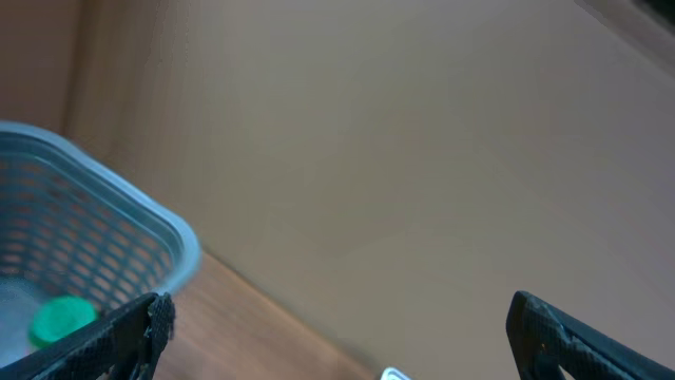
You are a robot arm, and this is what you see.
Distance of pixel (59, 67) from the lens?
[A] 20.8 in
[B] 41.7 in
A
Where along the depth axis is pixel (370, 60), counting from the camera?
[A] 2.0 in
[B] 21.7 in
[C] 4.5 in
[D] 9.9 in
B
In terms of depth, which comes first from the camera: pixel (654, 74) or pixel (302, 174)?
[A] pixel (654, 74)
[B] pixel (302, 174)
A
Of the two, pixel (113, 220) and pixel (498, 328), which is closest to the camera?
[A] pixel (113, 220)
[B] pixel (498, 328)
A
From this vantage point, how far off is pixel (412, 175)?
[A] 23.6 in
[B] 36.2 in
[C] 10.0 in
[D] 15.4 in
A
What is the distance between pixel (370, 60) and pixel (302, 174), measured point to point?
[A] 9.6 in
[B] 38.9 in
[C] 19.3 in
A
